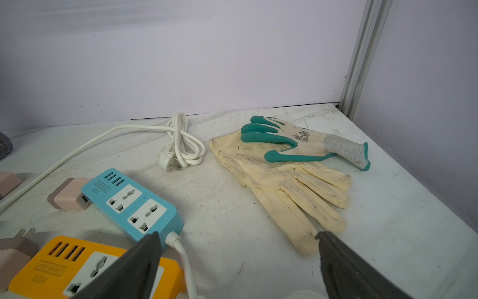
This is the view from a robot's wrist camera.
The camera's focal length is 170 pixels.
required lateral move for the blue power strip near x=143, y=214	left
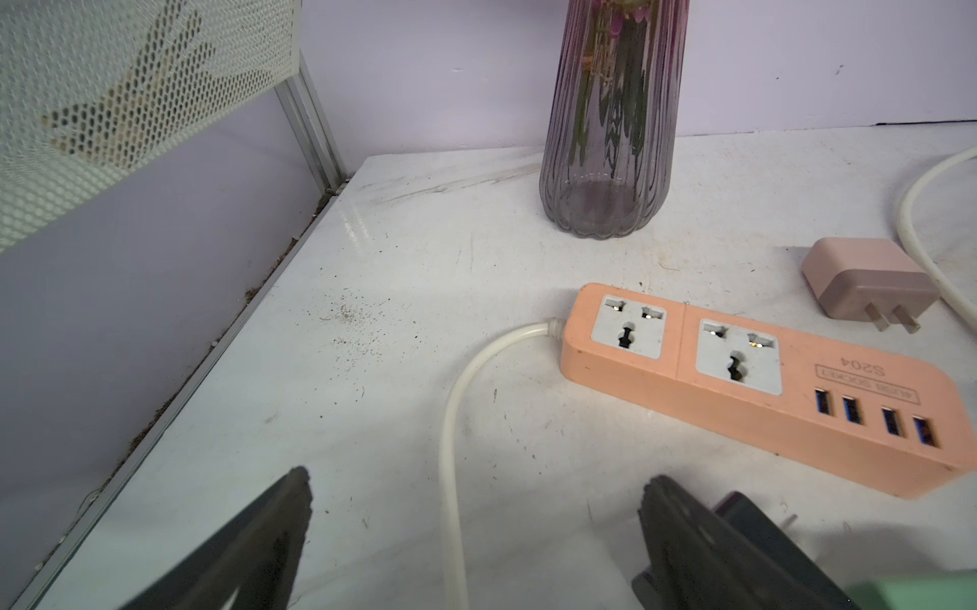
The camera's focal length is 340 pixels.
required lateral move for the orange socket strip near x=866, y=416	right
